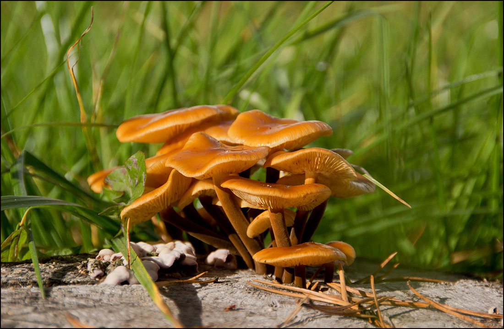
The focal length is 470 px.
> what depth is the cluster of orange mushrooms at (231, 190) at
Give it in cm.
Maybe 16.1 cm.
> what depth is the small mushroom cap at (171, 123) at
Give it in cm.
Maybe 17.1 cm.
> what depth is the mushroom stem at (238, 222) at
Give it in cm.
Maybe 16.3 cm.
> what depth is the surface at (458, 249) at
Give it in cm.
Maybe 23.7 cm.
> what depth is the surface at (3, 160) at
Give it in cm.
Maybe 18.9 cm.
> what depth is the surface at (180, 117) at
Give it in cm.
Maybe 17.1 cm.
